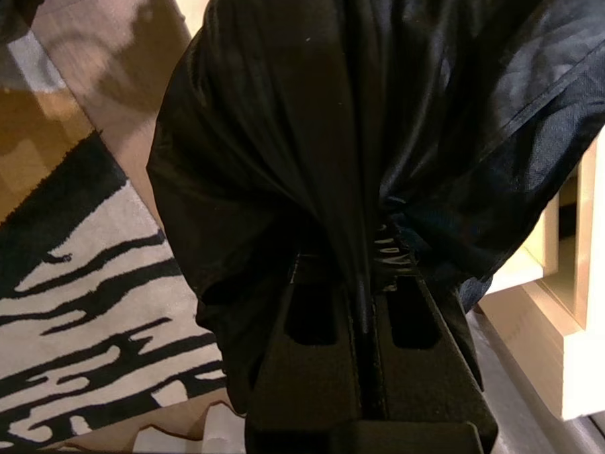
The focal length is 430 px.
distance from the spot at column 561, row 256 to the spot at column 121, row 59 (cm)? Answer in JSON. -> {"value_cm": 58.2}
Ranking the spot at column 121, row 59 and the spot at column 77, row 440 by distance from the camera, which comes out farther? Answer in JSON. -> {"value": "spot at column 77, row 440"}
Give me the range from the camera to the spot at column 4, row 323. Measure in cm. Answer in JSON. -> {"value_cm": 78.6}
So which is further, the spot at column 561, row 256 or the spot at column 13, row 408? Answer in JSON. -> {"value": "spot at column 13, row 408"}
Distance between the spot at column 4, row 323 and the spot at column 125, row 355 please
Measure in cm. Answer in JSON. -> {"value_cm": 22.0}
